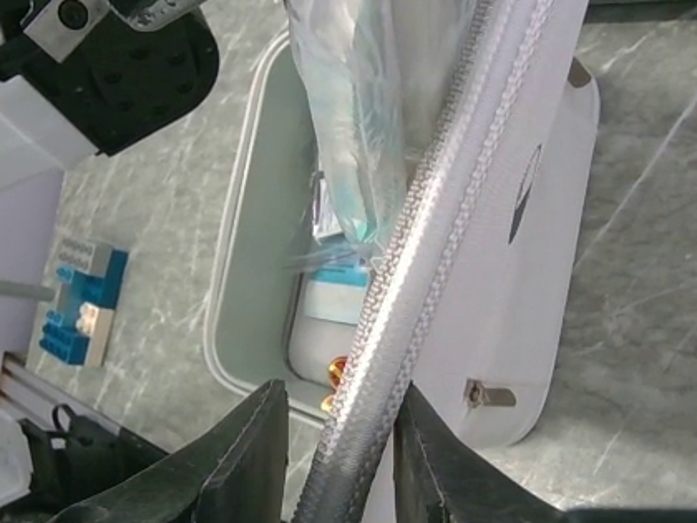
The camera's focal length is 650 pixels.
Of the spot at pixel [433, 47] and the spot at pixel [203, 279], the one nearer the lens is the spot at pixel [433, 47].
The Euclidean distance from the spot at pixel [440, 65] to the spot at pixel [0, 15] measures 0.182 m.
Of the spot at pixel [485, 90] and the spot at pixel [0, 15], the camera is closer to the spot at pixel [485, 90].
Comparing how far the spot at pixel [324, 205] and the spot at pixel [535, 5] are from the camera, the nearer is the spot at pixel [535, 5].
